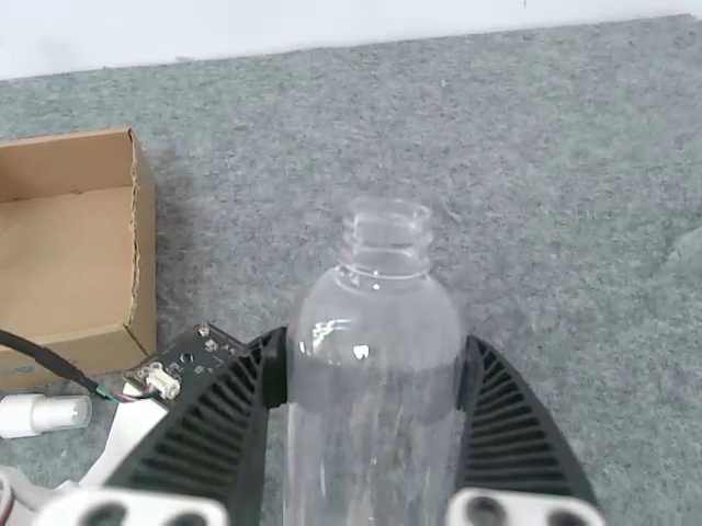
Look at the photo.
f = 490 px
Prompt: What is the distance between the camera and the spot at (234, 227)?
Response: About 14.0in.

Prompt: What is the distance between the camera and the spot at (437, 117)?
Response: About 16.3in.

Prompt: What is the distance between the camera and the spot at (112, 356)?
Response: About 10.6in.

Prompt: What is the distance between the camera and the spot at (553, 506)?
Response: About 3.0in.

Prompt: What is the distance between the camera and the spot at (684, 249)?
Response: About 13.5in.

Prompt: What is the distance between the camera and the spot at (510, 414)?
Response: About 4.0in.

